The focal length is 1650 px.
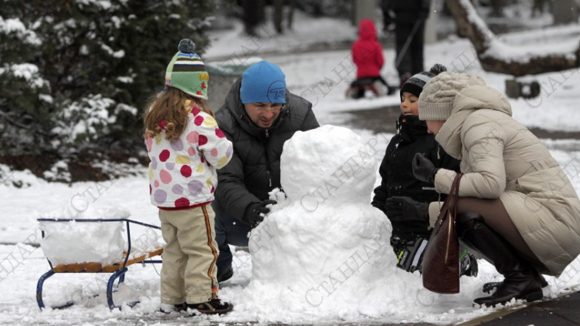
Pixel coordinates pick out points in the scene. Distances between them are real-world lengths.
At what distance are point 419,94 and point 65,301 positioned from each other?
2.49m

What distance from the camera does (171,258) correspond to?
9399 mm

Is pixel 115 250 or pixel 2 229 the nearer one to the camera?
pixel 115 250

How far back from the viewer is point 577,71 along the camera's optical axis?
29703 millimetres

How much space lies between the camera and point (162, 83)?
18.4 metres

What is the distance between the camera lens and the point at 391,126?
69.5 ft

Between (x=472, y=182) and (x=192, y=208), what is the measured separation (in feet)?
5.38

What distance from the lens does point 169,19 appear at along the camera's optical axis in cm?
1828

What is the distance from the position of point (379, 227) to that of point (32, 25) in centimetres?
845

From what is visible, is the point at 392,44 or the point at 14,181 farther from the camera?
the point at 392,44

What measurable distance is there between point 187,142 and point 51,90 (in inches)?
354

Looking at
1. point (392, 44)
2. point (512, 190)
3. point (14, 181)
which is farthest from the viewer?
point (392, 44)

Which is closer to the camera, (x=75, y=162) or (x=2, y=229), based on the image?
(x=2, y=229)

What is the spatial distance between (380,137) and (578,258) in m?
9.55

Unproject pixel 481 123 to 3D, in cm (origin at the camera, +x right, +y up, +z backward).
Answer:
(101, 21, -873)

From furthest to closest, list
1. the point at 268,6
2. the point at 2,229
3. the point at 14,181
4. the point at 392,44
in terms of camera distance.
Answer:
1. the point at 268,6
2. the point at 392,44
3. the point at 14,181
4. the point at 2,229

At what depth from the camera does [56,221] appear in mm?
9305

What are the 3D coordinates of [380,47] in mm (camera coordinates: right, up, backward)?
(1549, 1984, -28265)

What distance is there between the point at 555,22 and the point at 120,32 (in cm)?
3616

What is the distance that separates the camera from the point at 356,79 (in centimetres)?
2723

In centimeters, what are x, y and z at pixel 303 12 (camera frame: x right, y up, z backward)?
(55, 603, -6594)

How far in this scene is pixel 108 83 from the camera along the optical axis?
17827mm

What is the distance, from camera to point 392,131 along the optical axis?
20.4m
